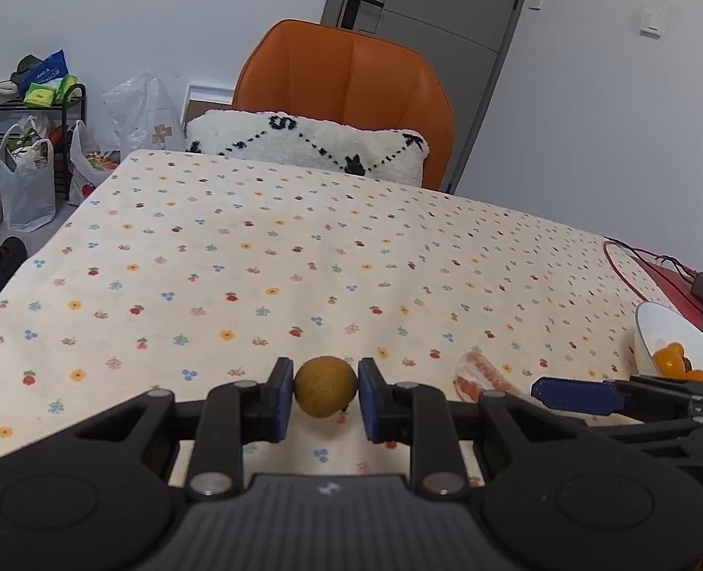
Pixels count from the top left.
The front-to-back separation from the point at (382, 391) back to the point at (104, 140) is fifty-four inches.
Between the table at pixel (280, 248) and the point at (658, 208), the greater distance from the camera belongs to the point at (658, 208).
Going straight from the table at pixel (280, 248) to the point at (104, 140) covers sixty-nine inches.
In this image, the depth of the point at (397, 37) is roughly fifty-nine inches.
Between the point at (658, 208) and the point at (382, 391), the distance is forty-seven inches.
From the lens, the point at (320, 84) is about thirty inches away.
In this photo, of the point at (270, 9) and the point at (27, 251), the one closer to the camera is the point at (27, 251).
